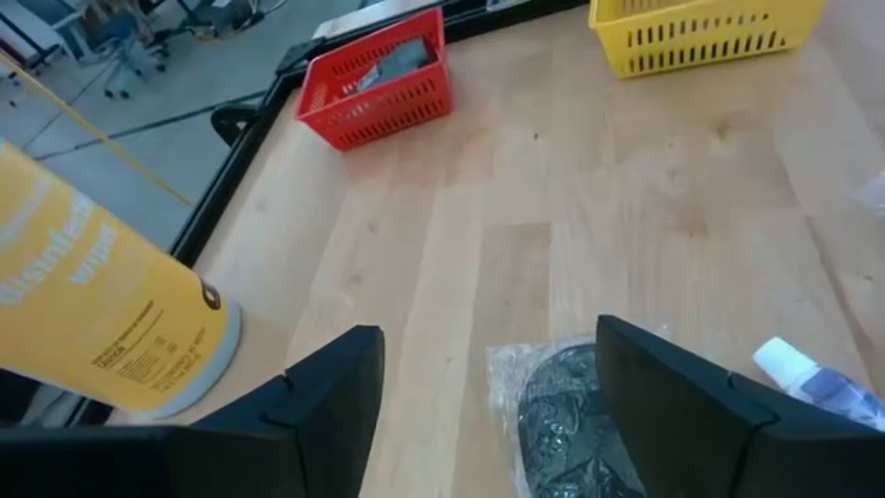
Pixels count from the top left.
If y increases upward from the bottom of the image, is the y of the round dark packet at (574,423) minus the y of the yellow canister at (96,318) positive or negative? negative
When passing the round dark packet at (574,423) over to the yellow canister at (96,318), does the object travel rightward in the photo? no
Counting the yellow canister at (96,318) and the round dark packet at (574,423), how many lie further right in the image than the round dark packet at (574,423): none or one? none
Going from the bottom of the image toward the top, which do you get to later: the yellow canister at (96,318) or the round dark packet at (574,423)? the yellow canister
